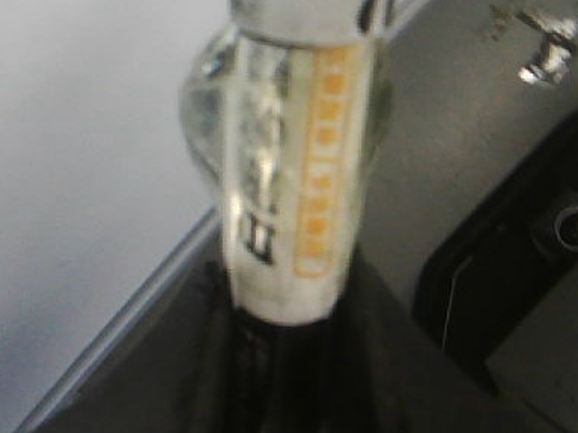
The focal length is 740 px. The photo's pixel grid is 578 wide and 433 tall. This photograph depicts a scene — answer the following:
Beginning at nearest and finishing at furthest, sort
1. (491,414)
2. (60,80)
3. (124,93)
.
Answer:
(491,414), (60,80), (124,93)

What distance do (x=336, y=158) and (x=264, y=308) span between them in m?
0.025

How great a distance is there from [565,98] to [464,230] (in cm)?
23.3

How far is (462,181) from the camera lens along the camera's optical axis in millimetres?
1044

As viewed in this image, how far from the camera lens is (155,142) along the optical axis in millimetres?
314

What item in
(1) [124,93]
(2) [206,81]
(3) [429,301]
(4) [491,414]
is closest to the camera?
(4) [491,414]

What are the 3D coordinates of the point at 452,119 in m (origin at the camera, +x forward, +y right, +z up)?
(1.038, 0.231, 0.137)

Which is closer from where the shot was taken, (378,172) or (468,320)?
(468,320)

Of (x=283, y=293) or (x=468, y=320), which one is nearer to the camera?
(x=283, y=293)

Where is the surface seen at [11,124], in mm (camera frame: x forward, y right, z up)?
(257, -97, 32)

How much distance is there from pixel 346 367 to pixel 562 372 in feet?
2.316

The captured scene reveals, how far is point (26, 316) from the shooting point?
0.335 metres

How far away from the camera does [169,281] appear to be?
15.33 inches

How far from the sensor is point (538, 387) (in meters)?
0.760

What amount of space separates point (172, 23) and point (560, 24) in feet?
2.876

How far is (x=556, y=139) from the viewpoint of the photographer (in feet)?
3.322

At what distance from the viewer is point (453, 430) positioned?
76mm

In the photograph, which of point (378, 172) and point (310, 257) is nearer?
point (310, 257)

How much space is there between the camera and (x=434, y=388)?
0.084 meters

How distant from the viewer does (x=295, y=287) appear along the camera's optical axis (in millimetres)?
102

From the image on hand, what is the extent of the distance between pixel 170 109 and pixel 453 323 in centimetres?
70.2

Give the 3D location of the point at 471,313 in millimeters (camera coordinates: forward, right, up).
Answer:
(927, 225, -118)

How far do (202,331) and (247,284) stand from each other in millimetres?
10
